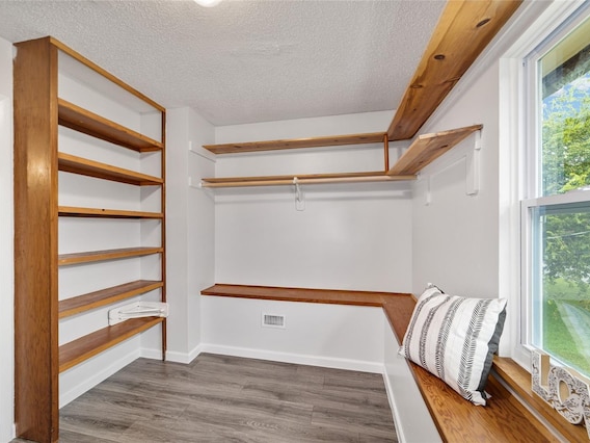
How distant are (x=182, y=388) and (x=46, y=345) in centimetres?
102

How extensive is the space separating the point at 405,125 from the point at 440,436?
2.11 m

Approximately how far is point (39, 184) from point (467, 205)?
8.17 feet

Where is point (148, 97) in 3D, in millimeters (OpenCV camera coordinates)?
(-1325, -1117, 2342)

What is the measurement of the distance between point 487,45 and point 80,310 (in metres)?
2.77

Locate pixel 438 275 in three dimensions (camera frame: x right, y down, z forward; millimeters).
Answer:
(988, 368, 1845)

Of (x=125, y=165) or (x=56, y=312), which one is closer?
(x=56, y=312)

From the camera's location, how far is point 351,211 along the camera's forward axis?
276cm

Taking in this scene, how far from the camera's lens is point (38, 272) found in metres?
1.56

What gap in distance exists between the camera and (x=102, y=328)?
2227 mm

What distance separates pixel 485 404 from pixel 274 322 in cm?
183

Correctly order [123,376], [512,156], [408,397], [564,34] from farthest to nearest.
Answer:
1. [123,376]
2. [408,397]
3. [512,156]
4. [564,34]

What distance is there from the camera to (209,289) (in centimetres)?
281

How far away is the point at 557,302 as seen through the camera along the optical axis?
0.99 meters

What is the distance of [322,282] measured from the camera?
9.24 ft

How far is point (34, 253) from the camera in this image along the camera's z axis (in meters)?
1.57

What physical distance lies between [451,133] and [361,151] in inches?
55.5

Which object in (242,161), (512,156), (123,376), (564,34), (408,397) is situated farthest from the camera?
(242,161)

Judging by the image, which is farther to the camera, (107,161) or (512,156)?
(107,161)

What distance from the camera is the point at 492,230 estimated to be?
1.19 meters

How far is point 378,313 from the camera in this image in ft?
7.84

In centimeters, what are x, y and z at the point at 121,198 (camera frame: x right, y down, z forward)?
(-165, -22, 246)

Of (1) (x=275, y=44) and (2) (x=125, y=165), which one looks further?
(2) (x=125, y=165)
